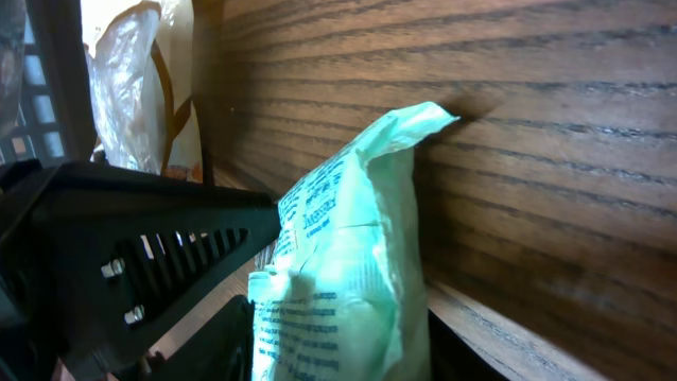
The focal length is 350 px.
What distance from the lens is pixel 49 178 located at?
117 millimetres

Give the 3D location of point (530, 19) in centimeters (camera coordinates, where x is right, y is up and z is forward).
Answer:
(4.1, 3.6, 7.2)

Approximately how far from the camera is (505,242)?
8.7 centimetres

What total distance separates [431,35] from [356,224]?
5.2cm

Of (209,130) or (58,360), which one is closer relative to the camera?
(58,360)

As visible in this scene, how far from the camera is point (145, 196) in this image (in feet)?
0.396

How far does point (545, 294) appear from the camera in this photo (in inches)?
3.27

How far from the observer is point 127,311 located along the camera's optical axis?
0.117 m

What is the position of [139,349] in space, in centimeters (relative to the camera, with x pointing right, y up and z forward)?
(-7.1, -5.7, 12.1)

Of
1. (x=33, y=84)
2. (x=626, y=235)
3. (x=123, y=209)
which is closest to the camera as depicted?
(x=626, y=235)

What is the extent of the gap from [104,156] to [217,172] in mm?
124

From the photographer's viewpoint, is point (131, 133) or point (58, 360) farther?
point (131, 133)

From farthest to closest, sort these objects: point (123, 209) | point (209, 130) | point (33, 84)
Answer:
point (33, 84) → point (209, 130) → point (123, 209)

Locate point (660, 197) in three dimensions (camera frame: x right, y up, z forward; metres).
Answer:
(0.060, -0.001, 0.064)

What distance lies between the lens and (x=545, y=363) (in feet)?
0.286

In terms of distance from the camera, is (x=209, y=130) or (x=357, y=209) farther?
(x=209, y=130)

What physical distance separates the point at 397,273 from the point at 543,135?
1.75 inches

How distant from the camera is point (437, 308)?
0.354 feet

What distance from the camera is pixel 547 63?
72 mm

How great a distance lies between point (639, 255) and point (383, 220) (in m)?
0.051

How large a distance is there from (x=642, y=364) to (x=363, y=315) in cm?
5.9

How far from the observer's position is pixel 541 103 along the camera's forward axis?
7.4 centimetres

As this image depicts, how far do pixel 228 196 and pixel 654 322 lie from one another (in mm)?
133
